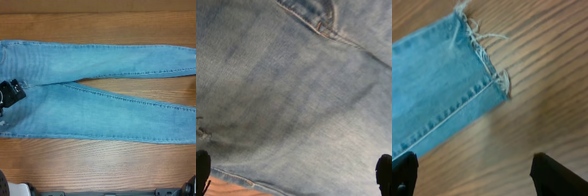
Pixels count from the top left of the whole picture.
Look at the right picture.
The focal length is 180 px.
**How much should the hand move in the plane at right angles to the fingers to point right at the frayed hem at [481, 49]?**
About 1cm right and 4cm up.

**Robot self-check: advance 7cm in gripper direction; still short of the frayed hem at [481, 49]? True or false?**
True

